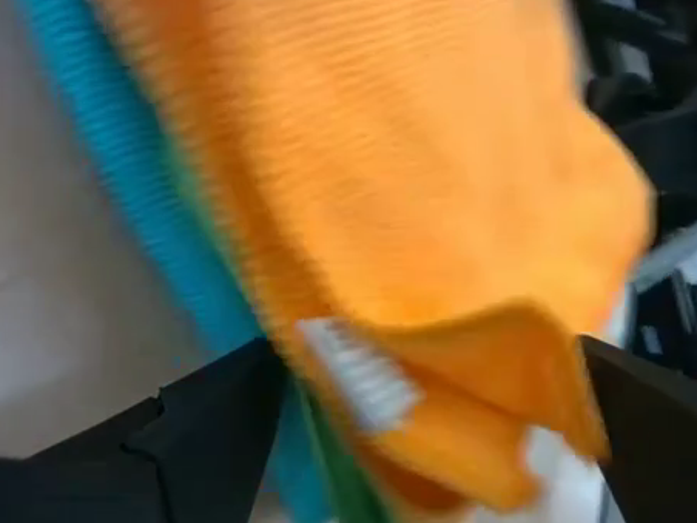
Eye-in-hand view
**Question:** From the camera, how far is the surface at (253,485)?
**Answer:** The surface at (253,485) has a depth from the camera of 89 mm.

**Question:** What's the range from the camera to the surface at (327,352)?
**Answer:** The surface at (327,352) is at a depth of 91 mm.

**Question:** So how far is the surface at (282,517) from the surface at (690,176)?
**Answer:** From the surface at (282,517) to the surface at (690,176) it is 207 mm.

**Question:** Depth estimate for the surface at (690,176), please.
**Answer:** The estimated depth of the surface at (690,176) from the camera is 204 mm.

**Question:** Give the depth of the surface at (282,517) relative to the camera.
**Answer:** In camera coordinates, the surface at (282,517) has a depth of 128 mm.

